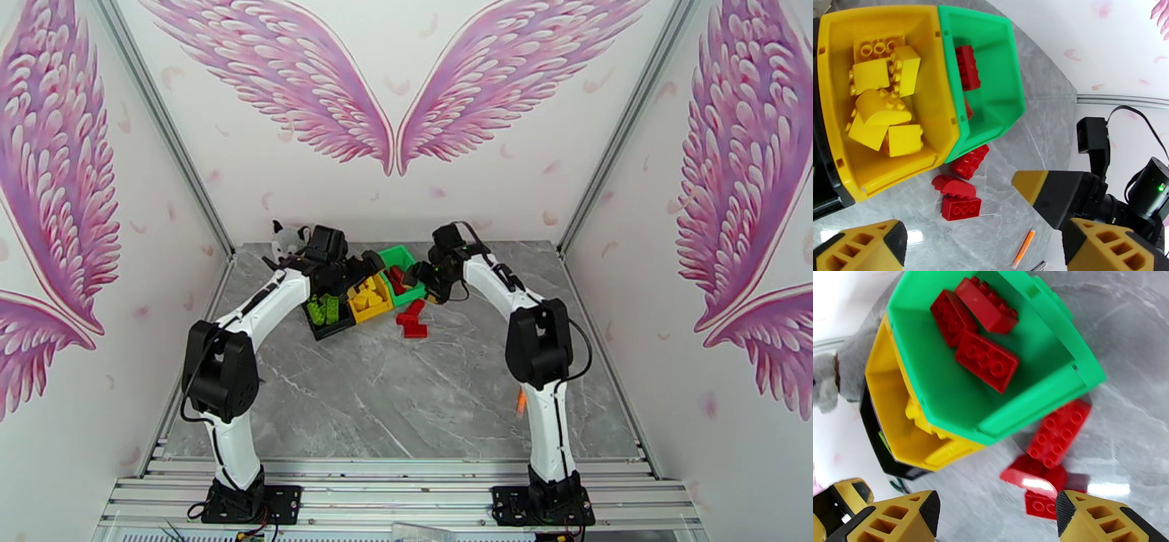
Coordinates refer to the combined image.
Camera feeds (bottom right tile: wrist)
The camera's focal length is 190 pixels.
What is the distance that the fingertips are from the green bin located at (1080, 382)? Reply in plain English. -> Distance from the fingertips to the green bin located at (1080, 382): 3.4 inches.
